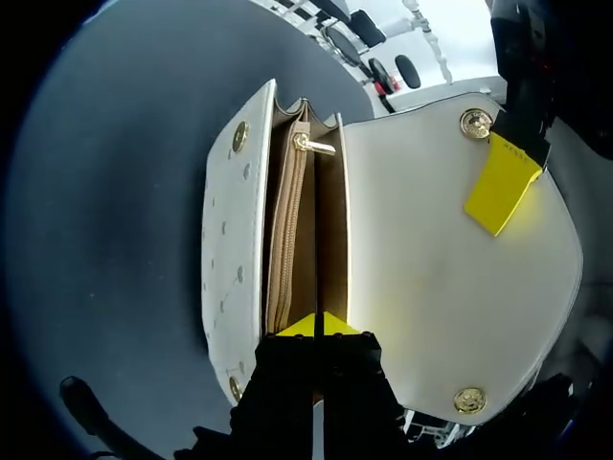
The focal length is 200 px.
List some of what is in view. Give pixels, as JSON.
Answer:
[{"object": "closed zipper", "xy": [284, 231]}]

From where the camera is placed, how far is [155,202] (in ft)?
0.431

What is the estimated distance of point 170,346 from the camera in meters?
0.129

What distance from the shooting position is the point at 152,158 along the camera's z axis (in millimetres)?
125

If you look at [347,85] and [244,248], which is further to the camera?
[347,85]

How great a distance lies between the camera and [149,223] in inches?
5.02

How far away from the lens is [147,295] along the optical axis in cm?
12.1

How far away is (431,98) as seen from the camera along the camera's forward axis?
2.360 m

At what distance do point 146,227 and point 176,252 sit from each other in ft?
0.120

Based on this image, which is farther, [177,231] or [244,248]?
[177,231]

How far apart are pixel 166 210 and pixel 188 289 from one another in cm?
7.3

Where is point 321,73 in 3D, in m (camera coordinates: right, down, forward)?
(0.008, -0.338, 0.317)

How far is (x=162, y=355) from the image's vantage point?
0.393 ft

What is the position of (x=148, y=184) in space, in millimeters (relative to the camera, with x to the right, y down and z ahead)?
(-145, -46, 125)

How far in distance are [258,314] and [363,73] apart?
11.171ft

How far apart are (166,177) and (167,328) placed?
13.4cm

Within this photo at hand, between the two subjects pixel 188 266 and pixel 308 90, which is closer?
pixel 188 266

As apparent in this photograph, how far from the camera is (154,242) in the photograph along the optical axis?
13.1cm
